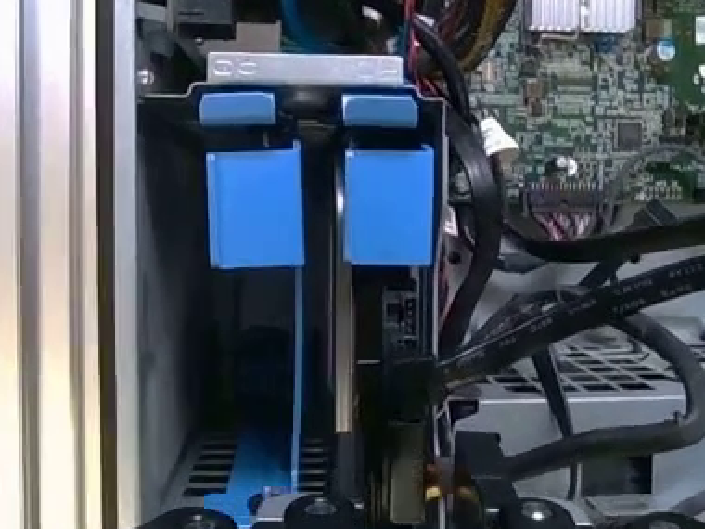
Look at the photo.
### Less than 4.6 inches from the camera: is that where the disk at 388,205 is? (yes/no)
No

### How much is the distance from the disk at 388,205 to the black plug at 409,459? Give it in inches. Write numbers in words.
Two inches

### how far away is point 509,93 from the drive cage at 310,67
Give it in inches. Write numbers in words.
Six inches

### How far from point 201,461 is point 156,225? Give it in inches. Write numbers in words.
Four inches

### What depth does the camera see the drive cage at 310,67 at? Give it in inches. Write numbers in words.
Six inches

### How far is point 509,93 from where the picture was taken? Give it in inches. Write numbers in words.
Twelve inches

